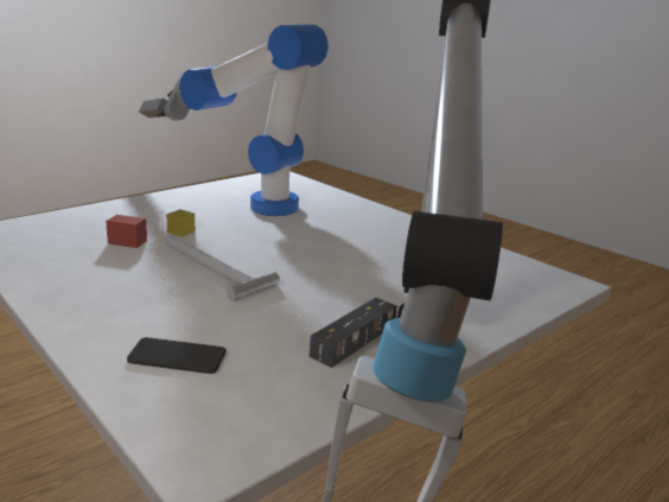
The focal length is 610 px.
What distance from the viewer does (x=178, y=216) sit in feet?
4.529

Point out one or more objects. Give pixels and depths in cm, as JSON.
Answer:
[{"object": "block", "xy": [126, 230], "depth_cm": 130.4}, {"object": "cube", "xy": [180, 222], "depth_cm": 137.6}, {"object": "phone", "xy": [177, 355], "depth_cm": 92.6}, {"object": "hammer", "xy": [225, 271], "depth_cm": 118.9}]

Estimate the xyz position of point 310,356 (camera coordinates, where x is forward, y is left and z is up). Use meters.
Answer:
(0.962, 0.039, -0.166)

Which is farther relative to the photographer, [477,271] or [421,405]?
[421,405]

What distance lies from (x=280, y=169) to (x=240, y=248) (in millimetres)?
284

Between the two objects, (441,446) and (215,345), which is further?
(215,345)

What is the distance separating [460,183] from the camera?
1.780 ft

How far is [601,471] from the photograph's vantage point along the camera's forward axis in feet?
6.350

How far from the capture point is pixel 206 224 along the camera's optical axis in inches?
58.03

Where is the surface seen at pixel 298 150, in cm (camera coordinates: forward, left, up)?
(155.4, 9.3, 25.7)

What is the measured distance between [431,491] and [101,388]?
0.520m

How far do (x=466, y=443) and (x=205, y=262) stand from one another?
46.74 inches

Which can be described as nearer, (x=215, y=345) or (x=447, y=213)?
(x=447, y=213)

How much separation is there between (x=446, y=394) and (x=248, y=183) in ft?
4.565

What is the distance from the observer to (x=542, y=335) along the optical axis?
1.131 m

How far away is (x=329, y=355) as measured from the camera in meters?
0.935

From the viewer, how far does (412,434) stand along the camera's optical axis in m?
2.018

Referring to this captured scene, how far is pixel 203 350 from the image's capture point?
37.15 inches
